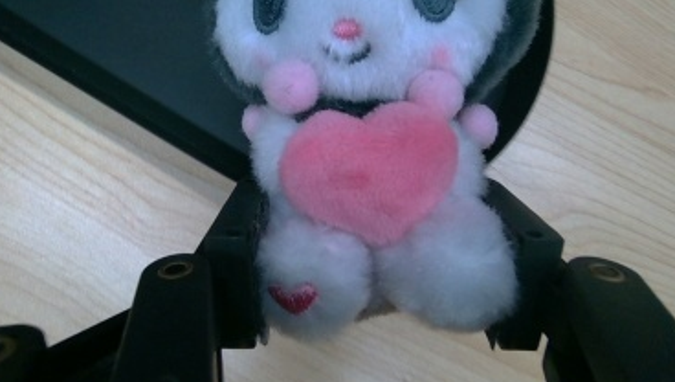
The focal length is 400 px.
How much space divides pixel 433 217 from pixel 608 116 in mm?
159

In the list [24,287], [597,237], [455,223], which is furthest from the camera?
[597,237]

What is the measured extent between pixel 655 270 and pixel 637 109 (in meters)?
0.076

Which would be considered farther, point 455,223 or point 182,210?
point 182,210

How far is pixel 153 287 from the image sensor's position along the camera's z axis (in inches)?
2.57

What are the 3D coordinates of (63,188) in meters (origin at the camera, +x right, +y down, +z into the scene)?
(-0.115, -0.001, 0.164)

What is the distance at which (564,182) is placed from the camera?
18.3 centimetres

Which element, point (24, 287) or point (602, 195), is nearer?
point (24, 287)

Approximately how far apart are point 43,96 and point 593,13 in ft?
0.813

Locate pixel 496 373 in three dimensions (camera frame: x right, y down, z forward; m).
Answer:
(0.071, 0.082, 0.179)

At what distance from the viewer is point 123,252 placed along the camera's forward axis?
0.166m

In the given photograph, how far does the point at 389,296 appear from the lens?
0.079 metres

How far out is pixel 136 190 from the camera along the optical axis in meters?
0.167

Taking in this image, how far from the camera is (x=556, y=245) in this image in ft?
0.240

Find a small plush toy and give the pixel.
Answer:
(362, 142)

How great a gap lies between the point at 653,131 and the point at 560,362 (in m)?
0.172

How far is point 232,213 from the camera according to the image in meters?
0.083

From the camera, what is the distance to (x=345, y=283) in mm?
75
